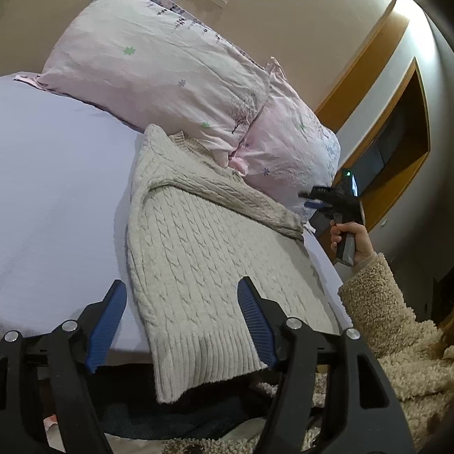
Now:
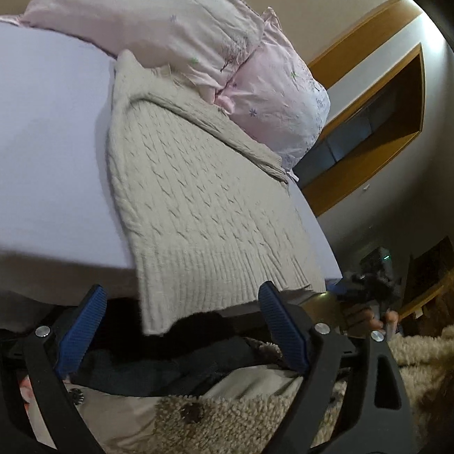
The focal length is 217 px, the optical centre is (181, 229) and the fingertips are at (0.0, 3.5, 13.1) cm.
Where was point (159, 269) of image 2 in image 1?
[171, 352]
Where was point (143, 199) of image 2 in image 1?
[157, 291]
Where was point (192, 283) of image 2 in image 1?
[201, 359]
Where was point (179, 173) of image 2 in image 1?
[191, 258]
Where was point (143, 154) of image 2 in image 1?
[158, 243]
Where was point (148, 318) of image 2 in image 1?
[160, 390]
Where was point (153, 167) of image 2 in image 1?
[168, 255]
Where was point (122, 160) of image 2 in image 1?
[139, 254]
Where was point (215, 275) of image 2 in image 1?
[222, 351]
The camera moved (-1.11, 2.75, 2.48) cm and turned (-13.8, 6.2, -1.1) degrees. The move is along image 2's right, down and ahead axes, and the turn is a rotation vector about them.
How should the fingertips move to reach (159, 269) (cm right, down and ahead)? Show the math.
Same point in image 1: (171, 352)
Lens distortion: too large to triangulate
Depth by eye ~ 13.0 cm
Right of the camera = (x - centre x) * depth / focal length = (159 - 181) * 13.0 / 217 = -1.3 cm
Down from the camera = (y - centre y) * depth / focal length = (269 - 229) * 13.0 / 217 = 2.4 cm
From the fingertips = (right, down, depth) - fingertips = (-1.3, 2.4, 13.0) - (0.0, 3.5, 13.1) = (-1.3, -1.1, -0.1) cm
Between the fingers? maybe
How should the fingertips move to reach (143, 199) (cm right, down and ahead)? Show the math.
Same point in image 1: (157, 291)
Lens distortion: too large to triangulate
Depth by eye ~ 14.5 cm
Right of the camera = (x - centre x) * depth / focal length = (143 - 181) * 14.5 / 217 = -2.5 cm
Down from the camera = (y - centre y) * depth / focal length = (199 - 229) * 14.5 / 217 = -2.0 cm
From the fingertips = (right, down, depth) - fingertips = (-2.5, -2.0, 14.5) - (0.0, 3.5, 13.1) = (-2.5, -5.5, 1.4) cm
Between the fingers? no
